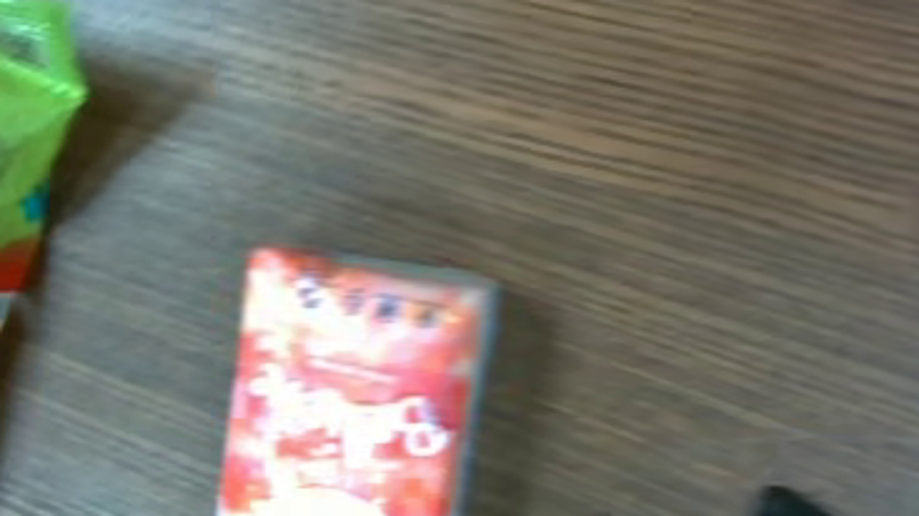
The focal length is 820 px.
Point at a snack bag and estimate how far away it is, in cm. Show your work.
Pixel: (366, 329)
Endpoints: (231, 421), (464, 451)
Span in the image = √((464 − 231)² + (451 − 421)²) = 235 px
Physical span ≈ 5.0 cm
Distance from the camera = focal length × physical span / span in the image = 820 × 5.0 / 235 = 17.4 cm
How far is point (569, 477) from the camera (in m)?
0.187
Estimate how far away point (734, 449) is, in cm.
17.9
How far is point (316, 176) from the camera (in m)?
0.201
